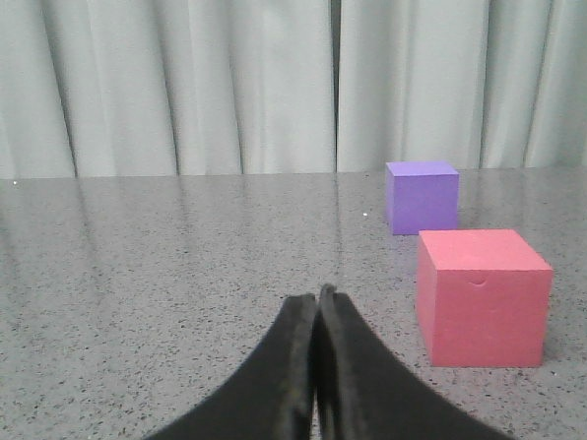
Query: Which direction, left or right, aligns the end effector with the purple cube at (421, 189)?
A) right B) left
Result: A
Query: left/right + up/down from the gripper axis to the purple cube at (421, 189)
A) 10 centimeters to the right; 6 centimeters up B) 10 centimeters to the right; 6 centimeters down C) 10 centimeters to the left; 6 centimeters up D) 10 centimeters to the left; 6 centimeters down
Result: B
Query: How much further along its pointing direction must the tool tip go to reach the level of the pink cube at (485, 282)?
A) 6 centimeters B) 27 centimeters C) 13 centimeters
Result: C
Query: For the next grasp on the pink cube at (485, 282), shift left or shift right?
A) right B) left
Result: A
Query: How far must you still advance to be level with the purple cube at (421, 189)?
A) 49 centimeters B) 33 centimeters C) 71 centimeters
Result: B
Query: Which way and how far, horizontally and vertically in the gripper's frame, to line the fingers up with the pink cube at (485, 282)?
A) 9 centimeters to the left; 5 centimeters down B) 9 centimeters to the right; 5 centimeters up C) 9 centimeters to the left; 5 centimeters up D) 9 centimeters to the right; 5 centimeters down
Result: D
